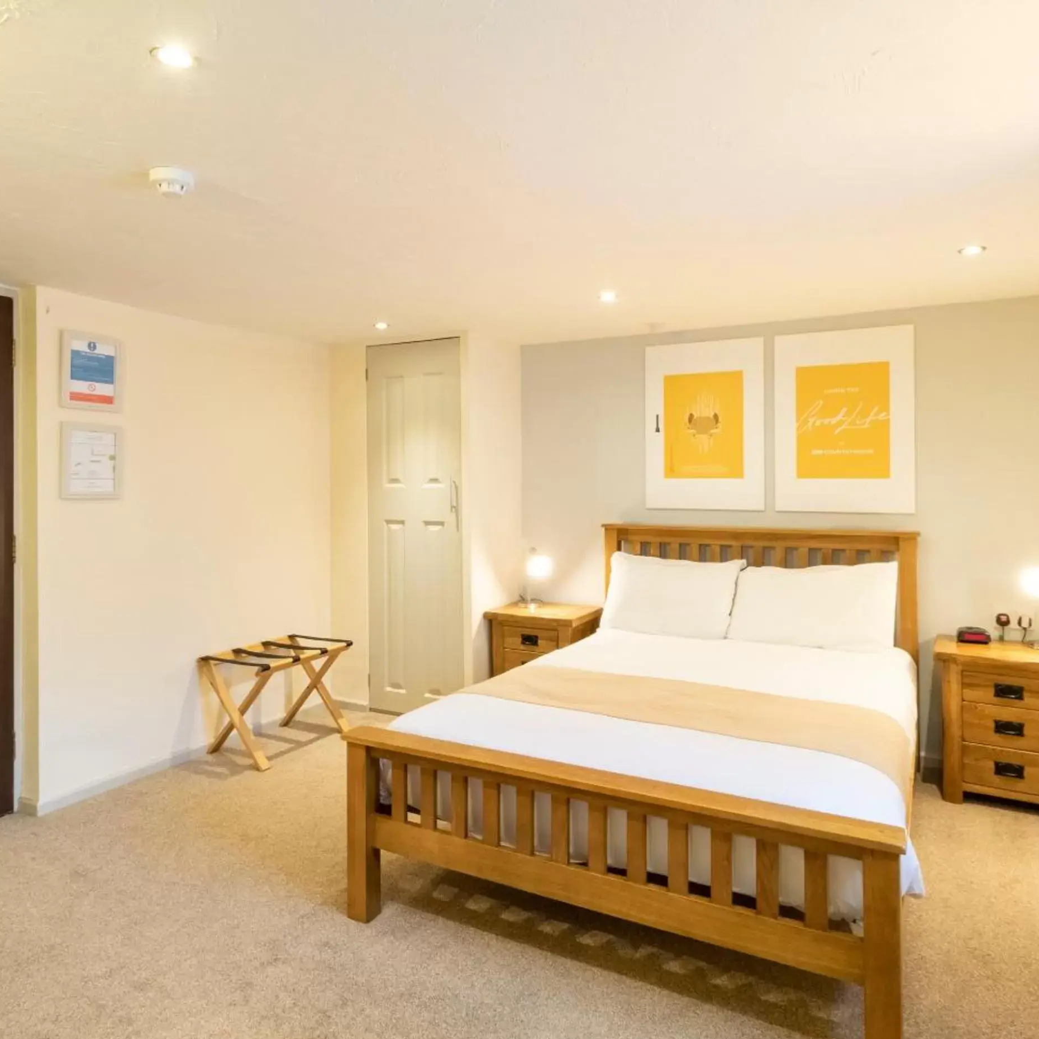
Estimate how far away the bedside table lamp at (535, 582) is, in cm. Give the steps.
Opposite edges: (544, 552), (527, 607)
Real span ≈ 33.4 cm
Span in the image = √((544 - 527)² + (607 - 552)²) = 58 px
Focal length ≈ 790 px
Depth = focal length · real span / span in the image = 790 · 33.4 / 58 = 454.9 cm
